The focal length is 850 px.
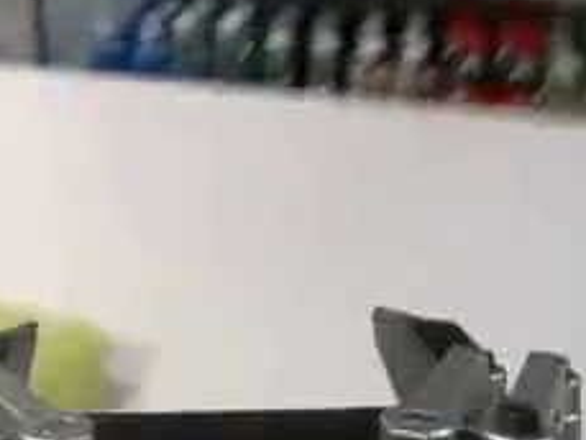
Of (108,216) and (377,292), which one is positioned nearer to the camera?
(377,292)

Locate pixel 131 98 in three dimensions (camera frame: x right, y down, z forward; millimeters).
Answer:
(-114, -85, 584)

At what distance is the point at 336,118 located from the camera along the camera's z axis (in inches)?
22.54

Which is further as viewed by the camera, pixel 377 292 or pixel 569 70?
pixel 569 70

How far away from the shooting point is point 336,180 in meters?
0.501

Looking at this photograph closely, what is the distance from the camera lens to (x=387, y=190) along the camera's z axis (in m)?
0.492

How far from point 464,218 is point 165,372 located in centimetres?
20.0

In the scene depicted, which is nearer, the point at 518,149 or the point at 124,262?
the point at 124,262

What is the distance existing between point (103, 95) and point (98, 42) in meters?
0.846

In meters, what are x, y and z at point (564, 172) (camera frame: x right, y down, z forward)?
(0.159, -0.029, 0.524)

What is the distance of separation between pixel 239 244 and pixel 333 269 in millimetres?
50

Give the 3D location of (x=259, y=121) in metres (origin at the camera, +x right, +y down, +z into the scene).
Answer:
(-0.024, -0.066, 0.562)

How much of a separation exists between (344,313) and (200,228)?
3.76 inches

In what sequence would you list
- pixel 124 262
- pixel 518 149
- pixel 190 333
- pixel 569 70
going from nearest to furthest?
1. pixel 190 333
2. pixel 124 262
3. pixel 518 149
4. pixel 569 70

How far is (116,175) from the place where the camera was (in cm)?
48.8

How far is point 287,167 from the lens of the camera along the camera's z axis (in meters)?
0.510

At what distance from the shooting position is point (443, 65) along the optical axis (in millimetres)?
1338

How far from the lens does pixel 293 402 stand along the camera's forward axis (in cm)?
34.0

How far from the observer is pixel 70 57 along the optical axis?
181.8 centimetres

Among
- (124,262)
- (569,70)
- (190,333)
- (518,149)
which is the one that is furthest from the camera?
(569,70)

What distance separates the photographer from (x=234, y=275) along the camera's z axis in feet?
1.351

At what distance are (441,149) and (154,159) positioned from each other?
7.05 inches

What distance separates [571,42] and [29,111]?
105.1cm
